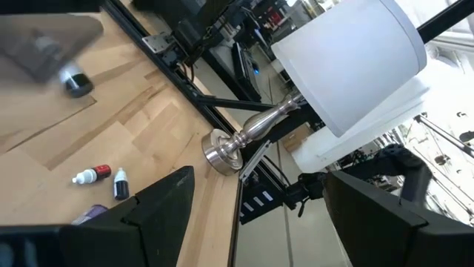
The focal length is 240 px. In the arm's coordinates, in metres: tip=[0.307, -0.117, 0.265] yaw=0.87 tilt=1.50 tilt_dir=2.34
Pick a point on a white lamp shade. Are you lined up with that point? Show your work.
White lamp shade: pixel (352, 55)
Spot straight below the gripper: below the picture
Offset right in the picture ~ 0.110 m
Offset up in the picture ~ 0.347 m
Picture right, in the arm's axes = (cos(yaw), sin(yaw)) = (cos(0.87), sin(0.87)) = (0.645, 0.764)
Picture up, in the arm's axes = (-sin(yaw), cos(yaw)) = (-0.764, 0.645)
Move = offset right * picture right + offset up * picture up = 0.110 * (0.645, 0.764) + 0.347 * (-0.764, 0.645) = (-0.194, 0.308) m
Goal = tip + move = (0.307, -0.117) + (-0.194, 0.308) = (0.113, 0.191) m
Distance to move = sqrt((-0.194)**2 + 0.308**2) = 0.364 m
Lined up (within 0.02 m)? 0.364 >= 0.02, so no
